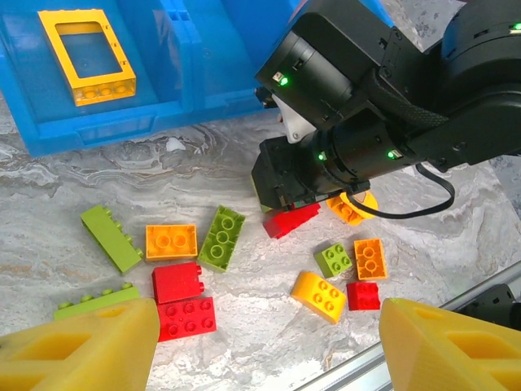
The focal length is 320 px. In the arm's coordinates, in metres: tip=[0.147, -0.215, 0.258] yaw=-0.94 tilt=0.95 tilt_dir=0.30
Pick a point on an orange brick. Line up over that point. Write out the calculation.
Orange brick: at (168, 242)
Where the gripper would land: (166, 333)
Error right in the image ~ -0.008 m
Error up in the image ~ 0.082 m
Image right, in the arm's axes = (cos(yaw), sin(yaw)) = (cos(-0.94), sin(-0.94)) = (0.590, -0.808)
Image up, in the arm's axes = (-sin(yaw), cos(yaw)) = (0.808, 0.590)
Move = error right * image right + error up * image up = -0.008 * (0.590, -0.808) + 0.082 * (0.808, 0.590) = (0.062, 0.055) m
Goal = tip + move = (0.147, -0.215) + (0.062, 0.055) = (0.209, -0.160) m
Length of the move = sqrt(0.062**2 + 0.055**2) = 0.083 m
Lined up before moving (within 0.02 m)? 0.083 >= 0.02, so no
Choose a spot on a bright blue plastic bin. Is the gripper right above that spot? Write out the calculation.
Bright blue plastic bin: at (196, 53)
Where the gripper would land: (166, 333)
Error right in the image ~ -0.014 m, after correcting for the viewing angle (in raw pixels, the point is right of the landing spot)
Error up in the image ~ 0.240 m
Image right, in the arm's axes = (cos(yaw), sin(yaw)) = (cos(-0.94), sin(-0.94)) = (0.590, -0.808)
Image up, in the arm's axes = (-sin(yaw), cos(yaw)) = (0.808, 0.590)
Move = error right * image right + error up * image up = -0.014 * (0.590, -0.808) + 0.240 * (0.808, 0.590) = (0.186, 0.153) m
Goal = tip + move = (0.147, -0.215) + (0.186, 0.153) = (0.333, -0.062) m
Length of the move = sqrt(0.186**2 + 0.153**2) = 0.241 m
Lined up (within 0.02 m)? 0.241 >= 0.02, so no
